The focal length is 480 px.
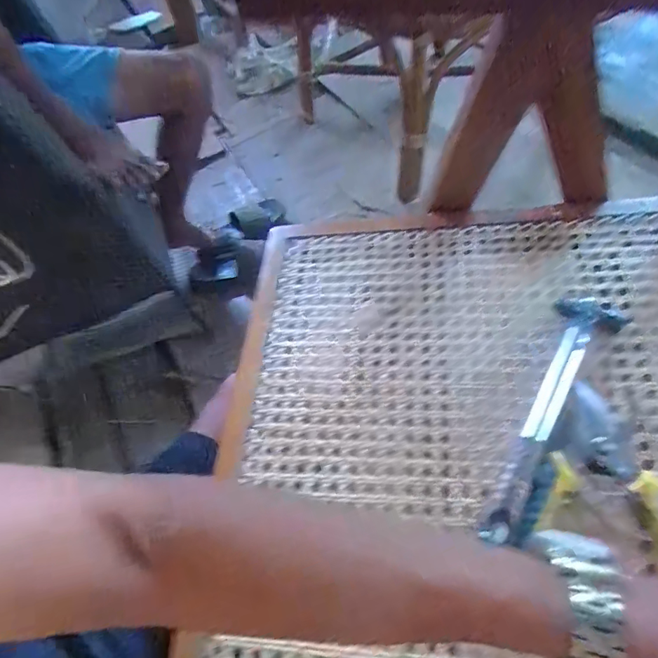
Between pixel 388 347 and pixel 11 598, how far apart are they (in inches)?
13.45

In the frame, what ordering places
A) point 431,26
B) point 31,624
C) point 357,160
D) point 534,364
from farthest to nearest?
1. point 357,160
2. point 431,26
3. point 534,364
4. point 31,624

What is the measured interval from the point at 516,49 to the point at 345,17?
997mm

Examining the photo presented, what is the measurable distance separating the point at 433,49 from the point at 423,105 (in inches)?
4.25

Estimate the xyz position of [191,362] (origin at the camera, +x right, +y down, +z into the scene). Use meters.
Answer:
(-0.323, 0.079, 1.131)

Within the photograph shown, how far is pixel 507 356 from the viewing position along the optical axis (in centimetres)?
44.0

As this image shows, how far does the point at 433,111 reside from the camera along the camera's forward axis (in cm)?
102.3

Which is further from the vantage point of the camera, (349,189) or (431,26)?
(349,189)

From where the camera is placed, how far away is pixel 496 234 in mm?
510

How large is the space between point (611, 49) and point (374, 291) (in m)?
1.178

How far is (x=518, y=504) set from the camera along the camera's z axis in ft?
1.145

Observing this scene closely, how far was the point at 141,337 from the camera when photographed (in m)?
1.106

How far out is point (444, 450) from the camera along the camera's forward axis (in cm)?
40.2

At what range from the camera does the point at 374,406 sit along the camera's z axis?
0.437 metres

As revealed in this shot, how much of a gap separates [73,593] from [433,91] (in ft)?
3.400

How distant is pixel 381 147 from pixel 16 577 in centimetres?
128.2

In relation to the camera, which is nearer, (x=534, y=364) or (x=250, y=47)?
(x=534, y=364)

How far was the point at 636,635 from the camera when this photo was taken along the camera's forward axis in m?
0.217

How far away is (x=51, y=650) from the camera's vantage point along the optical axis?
0.328 meters

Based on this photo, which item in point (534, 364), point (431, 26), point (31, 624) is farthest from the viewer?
point (431, 26)

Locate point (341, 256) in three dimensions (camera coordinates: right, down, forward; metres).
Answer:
(0.014, -0.082, 0.544)

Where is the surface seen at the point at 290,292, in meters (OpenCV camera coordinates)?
(-0.042, -0.040, 0.530)
